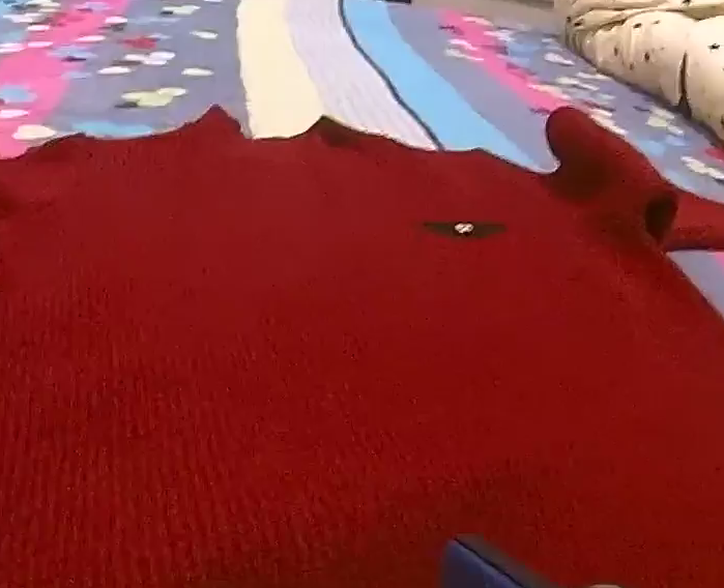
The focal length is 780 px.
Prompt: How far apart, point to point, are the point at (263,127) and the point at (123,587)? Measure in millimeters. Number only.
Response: 573

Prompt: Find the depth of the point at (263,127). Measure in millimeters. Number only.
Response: 742

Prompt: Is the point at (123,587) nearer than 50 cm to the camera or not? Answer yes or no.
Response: yes

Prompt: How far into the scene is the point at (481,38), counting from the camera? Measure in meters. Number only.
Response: 1.507

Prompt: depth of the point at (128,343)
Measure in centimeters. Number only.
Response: 35.3

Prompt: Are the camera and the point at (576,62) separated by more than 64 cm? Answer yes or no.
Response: yes

